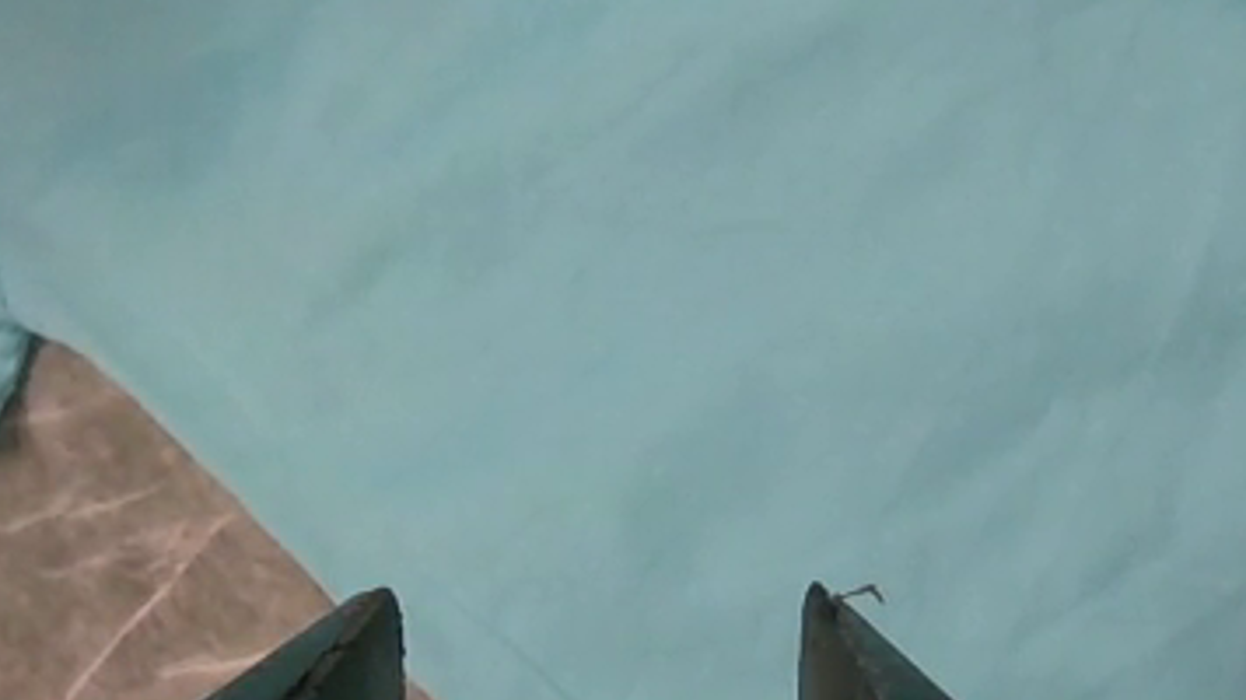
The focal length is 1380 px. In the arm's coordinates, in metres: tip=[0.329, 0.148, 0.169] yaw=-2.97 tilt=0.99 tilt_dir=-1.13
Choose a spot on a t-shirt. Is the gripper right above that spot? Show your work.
T-shirt: at (722, 155)
Where the gripper would land: (901, 587)
Offset right in the image ≈ -0.039 m
Offset up in the image ≈ 0.096 m
Image right, in the arm's axes = (cos(yaw), sin(yaw)) = (cos(-2.97), sin(-2.97)) = (-0.985, -0.171)
Image up, in the arm's axes = (-sin(yaw), cos(yaw)) = (0.171, -0.985)
Move = offset right × image right + offset up × image up = -0.039 × (-0.985, -0.171) + 0.096 × (0.171, -0.985) = (0.055, -0.088) m
Target = tip + move = (0.329, 0.148) + (0.055, -0.088) = (0.384, 0.060) m
Length of the move = √(0.055² + (-0.088)²) = 0.104 m
Lined up (within 0.02 m)? 0.104 ≥ 0.02, so no
